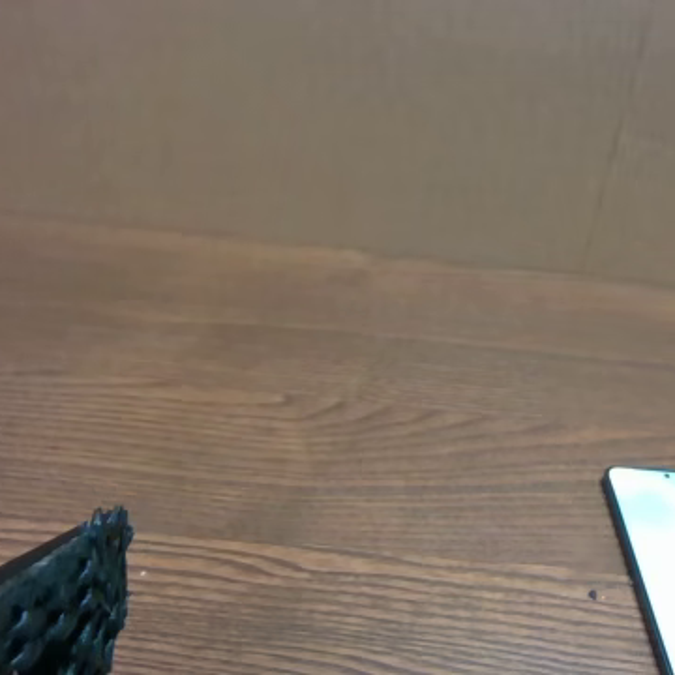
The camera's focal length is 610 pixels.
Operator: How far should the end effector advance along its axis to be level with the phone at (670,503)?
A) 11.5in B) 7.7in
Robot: B
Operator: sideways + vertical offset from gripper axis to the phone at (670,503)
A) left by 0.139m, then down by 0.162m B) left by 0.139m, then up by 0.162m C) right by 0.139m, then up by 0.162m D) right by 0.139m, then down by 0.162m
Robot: D
